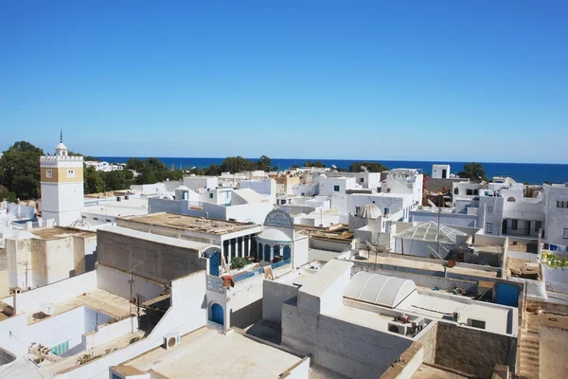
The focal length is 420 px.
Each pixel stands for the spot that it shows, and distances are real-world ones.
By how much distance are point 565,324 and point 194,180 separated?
1783 inches

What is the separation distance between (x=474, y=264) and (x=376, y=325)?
349 inches

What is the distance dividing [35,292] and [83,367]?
9216 millimetres

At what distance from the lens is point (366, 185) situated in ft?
181

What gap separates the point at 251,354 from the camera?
13367mm

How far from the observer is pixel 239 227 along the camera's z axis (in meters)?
23.0

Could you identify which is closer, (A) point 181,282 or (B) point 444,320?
(B) point 444,320

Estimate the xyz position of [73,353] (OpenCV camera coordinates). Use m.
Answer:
(-8.93, 6.97, 17.66)

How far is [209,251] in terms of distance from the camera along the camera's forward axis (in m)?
19.8

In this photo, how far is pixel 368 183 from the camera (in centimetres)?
5606

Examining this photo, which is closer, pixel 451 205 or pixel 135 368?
pixel 135 368

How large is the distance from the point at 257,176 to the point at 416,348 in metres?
55.3

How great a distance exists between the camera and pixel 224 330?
15.6 meters

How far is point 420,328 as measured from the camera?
41.2ft

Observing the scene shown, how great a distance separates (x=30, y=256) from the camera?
84.2 feet

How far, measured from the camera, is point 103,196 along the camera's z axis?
49.5 m

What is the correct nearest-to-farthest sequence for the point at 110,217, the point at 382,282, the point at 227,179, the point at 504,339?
the point at 504,339, the point at 382,282, the point at 110,217, the point at 227,179

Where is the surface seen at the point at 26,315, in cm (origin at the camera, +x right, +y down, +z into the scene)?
(-1224, 597, 1983)

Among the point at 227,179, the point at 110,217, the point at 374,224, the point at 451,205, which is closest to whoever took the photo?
the point at 374,224

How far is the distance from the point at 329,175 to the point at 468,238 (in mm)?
39937

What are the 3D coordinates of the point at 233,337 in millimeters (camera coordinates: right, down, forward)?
(-1783, 5216, 14656)

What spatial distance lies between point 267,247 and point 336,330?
8659 mm

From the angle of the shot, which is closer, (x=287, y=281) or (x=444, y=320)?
(x=444, y=320)
